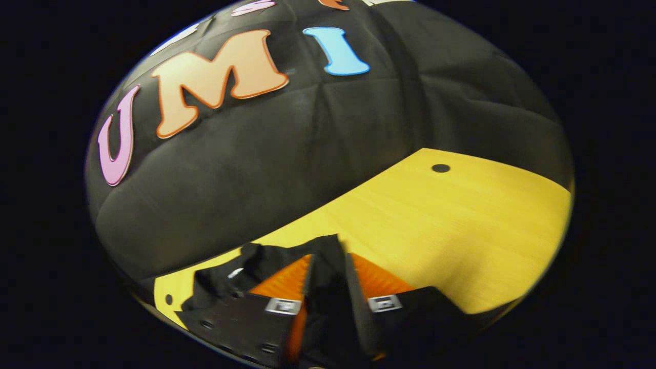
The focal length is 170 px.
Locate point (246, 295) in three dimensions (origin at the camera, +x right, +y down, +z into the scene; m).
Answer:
(-0.046, 0.071, 0.064)

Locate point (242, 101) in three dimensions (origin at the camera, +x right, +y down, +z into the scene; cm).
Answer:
(-19.1, -21.3, 27.9)

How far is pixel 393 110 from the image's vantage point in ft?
1.500

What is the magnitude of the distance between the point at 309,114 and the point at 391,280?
390mm

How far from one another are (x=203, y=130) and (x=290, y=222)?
33.6cm

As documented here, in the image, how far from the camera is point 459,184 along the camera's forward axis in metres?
0.287

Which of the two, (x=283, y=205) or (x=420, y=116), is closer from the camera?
(x=283, y=205)

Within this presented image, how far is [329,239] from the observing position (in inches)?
10.08

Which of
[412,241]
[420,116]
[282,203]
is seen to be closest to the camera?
[412,241]

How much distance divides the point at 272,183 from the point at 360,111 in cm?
32.2

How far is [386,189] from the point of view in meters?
0.381

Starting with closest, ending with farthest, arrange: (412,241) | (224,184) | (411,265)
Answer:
(411,265) < (412,241) < (224,184)

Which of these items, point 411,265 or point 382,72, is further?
point 382,72

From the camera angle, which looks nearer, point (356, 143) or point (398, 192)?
point (398, 192)

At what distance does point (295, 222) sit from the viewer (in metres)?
0.375

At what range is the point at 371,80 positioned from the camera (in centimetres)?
39.3

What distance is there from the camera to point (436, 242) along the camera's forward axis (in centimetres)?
19.3

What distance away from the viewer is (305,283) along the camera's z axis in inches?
3.58

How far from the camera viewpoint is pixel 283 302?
0.065 metres

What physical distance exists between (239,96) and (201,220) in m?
0.340

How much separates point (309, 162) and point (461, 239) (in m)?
0.366

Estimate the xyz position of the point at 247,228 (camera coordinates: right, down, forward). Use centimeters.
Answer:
(-20.1, 12.1, 35.9)

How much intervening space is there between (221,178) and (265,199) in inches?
4.70
